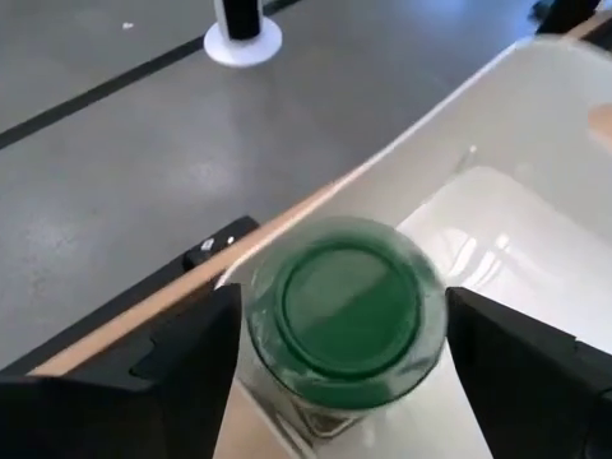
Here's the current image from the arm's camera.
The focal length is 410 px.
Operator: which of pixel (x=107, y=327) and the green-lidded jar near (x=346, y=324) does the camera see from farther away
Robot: pixel (x=107, y=327)
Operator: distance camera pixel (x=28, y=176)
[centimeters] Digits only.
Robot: 125.3
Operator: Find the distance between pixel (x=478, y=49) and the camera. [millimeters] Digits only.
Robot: 1504
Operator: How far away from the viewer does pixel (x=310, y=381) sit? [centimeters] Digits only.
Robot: 8.6
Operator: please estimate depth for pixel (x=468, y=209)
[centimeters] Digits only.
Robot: 22.6
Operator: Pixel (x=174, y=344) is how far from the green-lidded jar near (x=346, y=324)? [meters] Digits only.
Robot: 0.036
